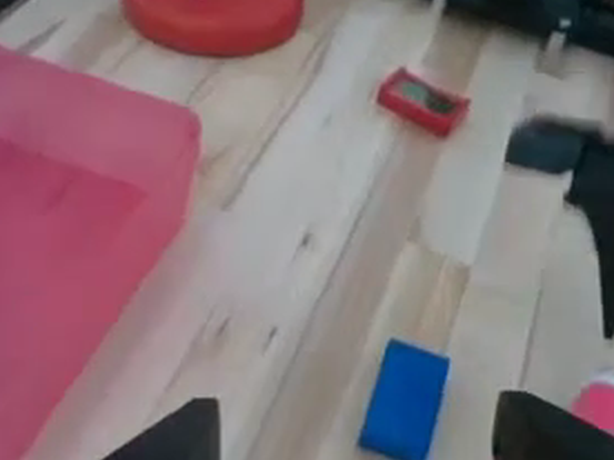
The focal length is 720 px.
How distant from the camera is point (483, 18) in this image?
2.216 ft

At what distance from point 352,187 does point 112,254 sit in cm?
19.4

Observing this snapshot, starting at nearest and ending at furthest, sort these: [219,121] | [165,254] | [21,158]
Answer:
[165,254] < [21,158] < [219,121]

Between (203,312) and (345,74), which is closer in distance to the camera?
(203,312)

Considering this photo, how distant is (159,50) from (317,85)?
0.127 meters

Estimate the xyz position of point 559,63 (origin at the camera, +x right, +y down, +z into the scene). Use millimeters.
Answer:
(220, -144, 645)

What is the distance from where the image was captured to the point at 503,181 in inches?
20.76

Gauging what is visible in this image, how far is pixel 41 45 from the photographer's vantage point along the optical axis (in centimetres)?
56.5

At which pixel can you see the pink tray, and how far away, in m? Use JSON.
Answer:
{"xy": [65, 141], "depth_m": 0.474}

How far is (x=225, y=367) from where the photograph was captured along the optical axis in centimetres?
39.0

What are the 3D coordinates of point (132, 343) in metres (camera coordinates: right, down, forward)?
(-0.096, 0.063, 0.392)

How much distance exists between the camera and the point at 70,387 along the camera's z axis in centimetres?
36.8

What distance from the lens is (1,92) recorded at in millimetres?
471

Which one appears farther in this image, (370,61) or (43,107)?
(370,61)

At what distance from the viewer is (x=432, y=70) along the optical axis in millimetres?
611

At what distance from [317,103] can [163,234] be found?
19.1cm

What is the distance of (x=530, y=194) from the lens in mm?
521

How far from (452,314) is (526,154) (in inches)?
5.20
